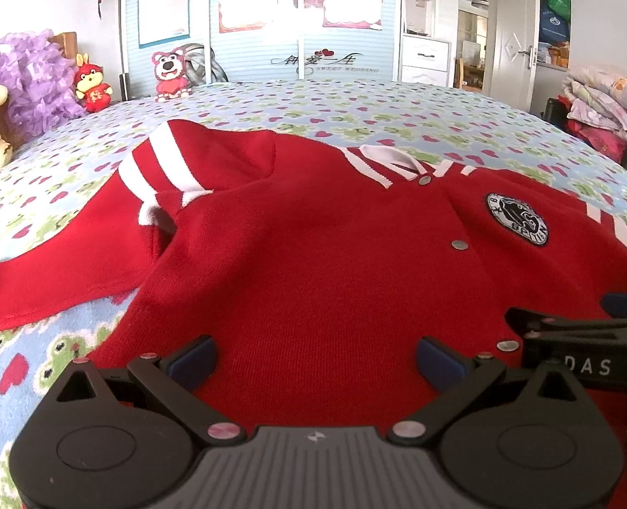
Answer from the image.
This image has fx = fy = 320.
<question>Please identify which of point column 258, row 349 and point column 506, row 219 is nearest the camera.</question>
<answer>point column 258, row 349</answer>
<question>Please identify which of point column 477, row 105 and point column 225, row 344 is nearest the camera.</question>
<answer>point column 225, row 344</answer>
<question>Please identify which of point column 422, row 495 and point column 170, row 26 is nearest the camera.</question>
<answer>point column 422, row 495</answer>
<question>At what distance from the camera does point column 409, row 244 appear, in inches? Leave out the unit.</question>
<answer>8.1</answer>
<question>How far are point column 409, row 244 and point column 225, row 344 from each other, in inches? Leave out the unit.</question>
<answer>5.2</answer>
<question>How far is point column 477, row 105 from point column 422, row 495, in inches? Leave out the unit.</question>
<answer>46.0</answer>
